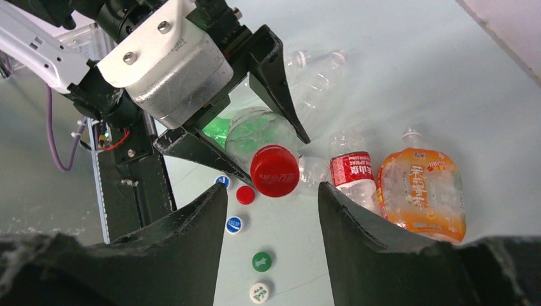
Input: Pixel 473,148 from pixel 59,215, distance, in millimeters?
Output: 753 mm
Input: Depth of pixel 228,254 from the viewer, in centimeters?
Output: 44.9 cm
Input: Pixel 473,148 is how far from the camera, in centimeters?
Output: 47.7 cm
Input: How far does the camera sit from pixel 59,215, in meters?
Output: 0.495 m
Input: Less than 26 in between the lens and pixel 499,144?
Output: Yep
